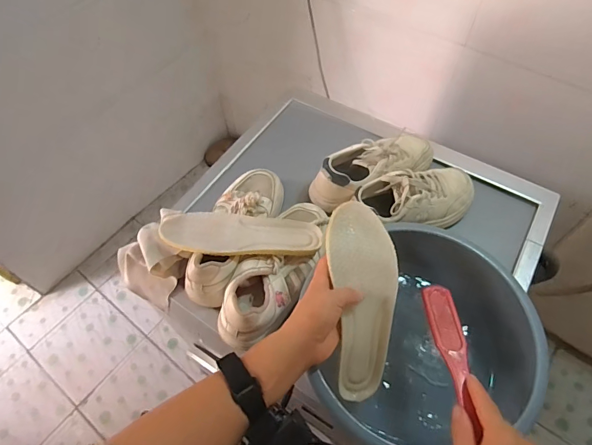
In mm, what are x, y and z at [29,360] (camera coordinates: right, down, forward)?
(-938, 484, 1350)

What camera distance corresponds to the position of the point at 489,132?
1.034 m

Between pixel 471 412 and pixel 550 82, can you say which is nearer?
pixel 471 412

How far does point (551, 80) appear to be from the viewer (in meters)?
0.880

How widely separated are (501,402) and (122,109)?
5.098 feet

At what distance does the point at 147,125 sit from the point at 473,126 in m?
1.244

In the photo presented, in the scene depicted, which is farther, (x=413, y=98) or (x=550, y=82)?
(x=413, y=98)

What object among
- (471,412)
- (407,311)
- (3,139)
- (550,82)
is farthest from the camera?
(3,139)

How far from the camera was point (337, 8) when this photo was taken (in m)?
1.041

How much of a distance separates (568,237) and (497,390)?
0.732 meters

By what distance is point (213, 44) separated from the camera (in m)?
1.460

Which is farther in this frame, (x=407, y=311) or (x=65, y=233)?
(x=65, y=233)

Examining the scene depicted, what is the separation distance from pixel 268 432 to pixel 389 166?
1.490ft

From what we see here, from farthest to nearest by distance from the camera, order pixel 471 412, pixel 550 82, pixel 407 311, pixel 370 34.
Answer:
1. pixel 370 34
2. pixel 550 82
3. pixel 407 311
4. pixel 471 412

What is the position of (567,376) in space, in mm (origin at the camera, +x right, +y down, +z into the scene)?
(974, 553, 1377)

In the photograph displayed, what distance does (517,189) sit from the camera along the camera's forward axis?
2.343ft

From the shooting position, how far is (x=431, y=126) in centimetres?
110.6

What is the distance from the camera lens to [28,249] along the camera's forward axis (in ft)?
4.802

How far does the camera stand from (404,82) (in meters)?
1.067

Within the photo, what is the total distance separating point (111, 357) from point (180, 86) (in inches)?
41.43

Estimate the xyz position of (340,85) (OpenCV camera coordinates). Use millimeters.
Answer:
(136, -414, 1164)

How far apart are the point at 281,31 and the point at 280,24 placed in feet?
0.084

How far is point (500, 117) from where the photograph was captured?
999 mm
